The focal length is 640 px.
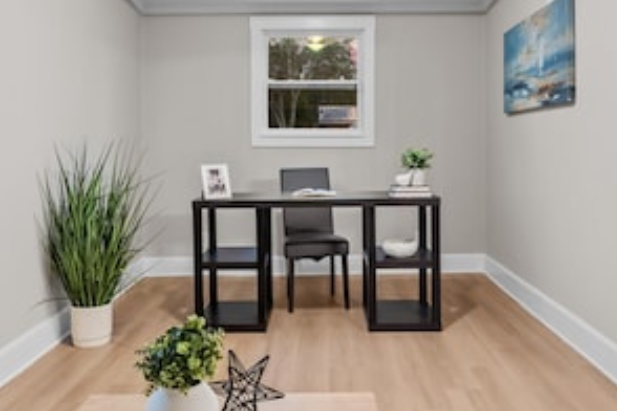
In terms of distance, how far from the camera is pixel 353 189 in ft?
18.2

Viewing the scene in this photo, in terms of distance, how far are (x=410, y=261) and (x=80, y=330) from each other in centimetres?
193

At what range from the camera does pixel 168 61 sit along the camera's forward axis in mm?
5405

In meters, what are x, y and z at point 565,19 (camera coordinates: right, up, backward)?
(1.44, 1.04, -3.52)

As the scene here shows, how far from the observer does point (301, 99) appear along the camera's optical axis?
5.54 meters

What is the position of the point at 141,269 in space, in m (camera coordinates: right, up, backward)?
(-1.37, -0.50, -5.37)

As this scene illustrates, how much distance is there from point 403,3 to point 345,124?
1.14 meters

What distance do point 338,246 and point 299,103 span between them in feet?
5.29

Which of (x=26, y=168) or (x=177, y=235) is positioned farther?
(x=177, y=235)

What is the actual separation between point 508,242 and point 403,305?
1.02 m

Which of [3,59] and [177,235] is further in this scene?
[177,235]

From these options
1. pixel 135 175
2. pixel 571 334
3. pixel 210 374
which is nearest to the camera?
pixel 210 374

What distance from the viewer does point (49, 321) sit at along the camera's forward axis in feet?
11.8

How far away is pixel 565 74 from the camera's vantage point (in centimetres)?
357

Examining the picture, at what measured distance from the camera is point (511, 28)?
4.56 m

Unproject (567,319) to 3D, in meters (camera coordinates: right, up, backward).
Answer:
(1.42, -0.61, -3.66)

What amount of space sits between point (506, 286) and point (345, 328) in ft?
5.01

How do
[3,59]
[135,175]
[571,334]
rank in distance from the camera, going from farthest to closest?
[135,175], [571,334], [3,59]

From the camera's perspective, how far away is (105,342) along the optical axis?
369cm

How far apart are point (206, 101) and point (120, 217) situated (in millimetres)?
1964

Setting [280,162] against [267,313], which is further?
[280,162]

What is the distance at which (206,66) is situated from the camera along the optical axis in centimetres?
541

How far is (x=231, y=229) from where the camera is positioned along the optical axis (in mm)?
5514
